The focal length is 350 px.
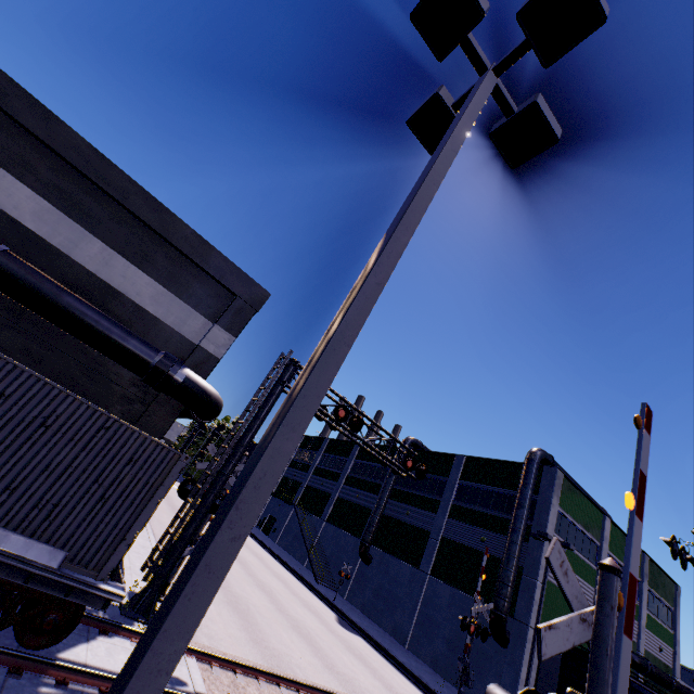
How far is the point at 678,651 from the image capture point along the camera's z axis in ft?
104

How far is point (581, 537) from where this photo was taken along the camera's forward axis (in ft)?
84.9

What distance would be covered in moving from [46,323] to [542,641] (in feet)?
44.7

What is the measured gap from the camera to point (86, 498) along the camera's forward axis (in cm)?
680

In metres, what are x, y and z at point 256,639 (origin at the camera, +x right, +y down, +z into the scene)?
(-3.46, 11.18, 13.27)

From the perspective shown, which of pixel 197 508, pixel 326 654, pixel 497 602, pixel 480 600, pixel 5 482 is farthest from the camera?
pixel 497 602

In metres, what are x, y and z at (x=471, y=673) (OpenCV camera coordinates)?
(6.45, 16.99, 18.03)

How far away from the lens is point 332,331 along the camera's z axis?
2.55m

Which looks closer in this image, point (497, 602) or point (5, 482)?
point (5, 482)

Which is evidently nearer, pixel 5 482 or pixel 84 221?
pixel 5 482

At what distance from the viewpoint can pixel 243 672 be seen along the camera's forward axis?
993 cm

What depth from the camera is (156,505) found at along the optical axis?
739cm

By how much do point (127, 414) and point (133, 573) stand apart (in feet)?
19.4

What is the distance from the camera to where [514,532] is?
75.4 feet

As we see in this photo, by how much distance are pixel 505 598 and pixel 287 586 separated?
583 inches

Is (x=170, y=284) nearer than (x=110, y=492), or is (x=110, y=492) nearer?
(x=110, y=492)

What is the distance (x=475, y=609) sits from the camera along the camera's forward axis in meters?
19.2

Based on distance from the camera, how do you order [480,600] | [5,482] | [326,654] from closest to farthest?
[5,482] < [326,654] < [480,600]

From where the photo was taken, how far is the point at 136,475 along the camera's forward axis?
7312 mm

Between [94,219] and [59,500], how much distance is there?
930 centimetres

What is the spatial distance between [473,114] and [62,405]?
850cm

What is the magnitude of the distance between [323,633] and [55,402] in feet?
62.8

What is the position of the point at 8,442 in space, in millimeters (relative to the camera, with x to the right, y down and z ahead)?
(-6168, 1747, 6316)
